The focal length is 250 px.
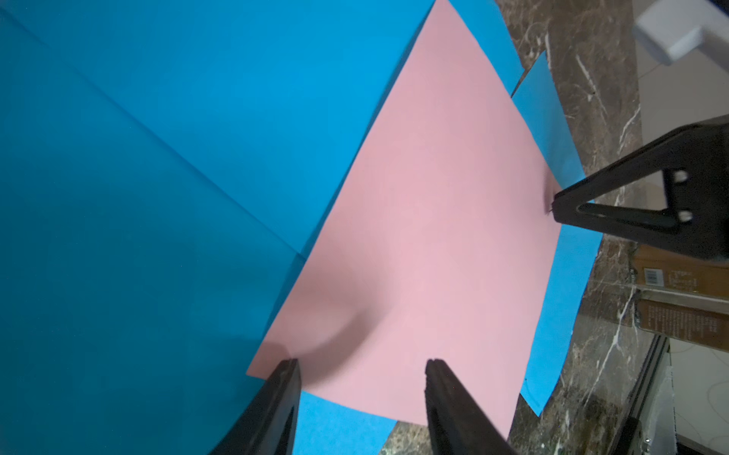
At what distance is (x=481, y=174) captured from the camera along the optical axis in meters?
0.153

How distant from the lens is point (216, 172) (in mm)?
83

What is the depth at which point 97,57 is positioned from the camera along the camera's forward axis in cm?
6.8

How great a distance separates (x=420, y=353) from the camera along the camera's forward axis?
132mm

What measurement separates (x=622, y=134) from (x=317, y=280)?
1.272ft

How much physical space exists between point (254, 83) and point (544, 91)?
215 mm

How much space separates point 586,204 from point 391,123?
15.8 centimetres

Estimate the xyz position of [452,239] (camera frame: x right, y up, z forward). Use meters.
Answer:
(0.050, -0.006, 0.141)

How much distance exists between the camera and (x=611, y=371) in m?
0.295

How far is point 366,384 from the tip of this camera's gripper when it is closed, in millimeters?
26

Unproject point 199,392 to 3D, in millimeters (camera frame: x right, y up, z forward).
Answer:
(-52, -50, 82)

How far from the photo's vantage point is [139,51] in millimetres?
72

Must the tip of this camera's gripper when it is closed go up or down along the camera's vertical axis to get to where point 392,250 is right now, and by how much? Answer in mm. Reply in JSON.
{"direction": "up", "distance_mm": 40}

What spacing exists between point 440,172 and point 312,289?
8.6 centimetres

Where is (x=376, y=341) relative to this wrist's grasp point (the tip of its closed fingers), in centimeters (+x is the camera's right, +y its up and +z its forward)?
(0.7, 0.1, 2.3)

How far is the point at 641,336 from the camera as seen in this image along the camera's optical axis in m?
0.356

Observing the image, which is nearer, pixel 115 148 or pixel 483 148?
pixel 115 148

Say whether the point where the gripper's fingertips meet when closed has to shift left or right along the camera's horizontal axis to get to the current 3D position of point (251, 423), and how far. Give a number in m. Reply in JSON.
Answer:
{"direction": "left", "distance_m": 0.028}

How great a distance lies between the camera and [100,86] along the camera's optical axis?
69 mm

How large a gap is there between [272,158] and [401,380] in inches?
4.44

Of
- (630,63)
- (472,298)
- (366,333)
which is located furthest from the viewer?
(630,63)

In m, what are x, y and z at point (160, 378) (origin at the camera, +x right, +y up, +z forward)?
(-0.061, -0.043, 0.077)

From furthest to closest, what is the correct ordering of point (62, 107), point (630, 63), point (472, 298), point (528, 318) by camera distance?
point (630, 63) > point (528, 318) > point (472, 298) > point (62, 107)

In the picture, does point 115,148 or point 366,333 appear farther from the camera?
point 366,333

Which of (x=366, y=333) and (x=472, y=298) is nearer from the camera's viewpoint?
(x=366, y=333)

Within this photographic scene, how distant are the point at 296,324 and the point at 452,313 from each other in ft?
0.292

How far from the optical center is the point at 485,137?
0.154m
